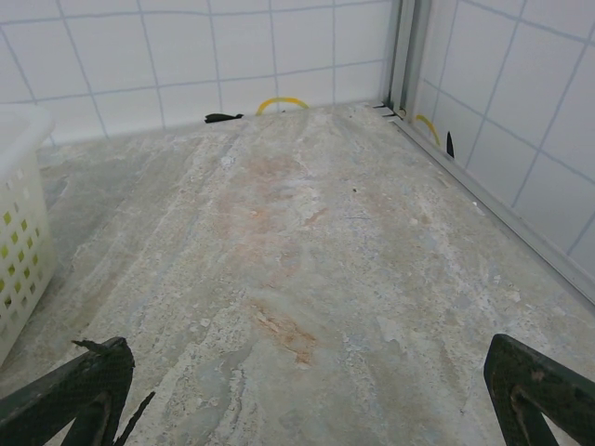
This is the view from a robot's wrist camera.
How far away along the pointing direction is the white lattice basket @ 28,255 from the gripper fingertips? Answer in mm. 104 mm.
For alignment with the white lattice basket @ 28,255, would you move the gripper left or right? Left.
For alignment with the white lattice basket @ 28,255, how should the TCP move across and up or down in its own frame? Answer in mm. 159 mm left / 33 mm down.
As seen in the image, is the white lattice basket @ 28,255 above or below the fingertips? Above.
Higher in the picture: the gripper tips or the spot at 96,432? The gripper tips.
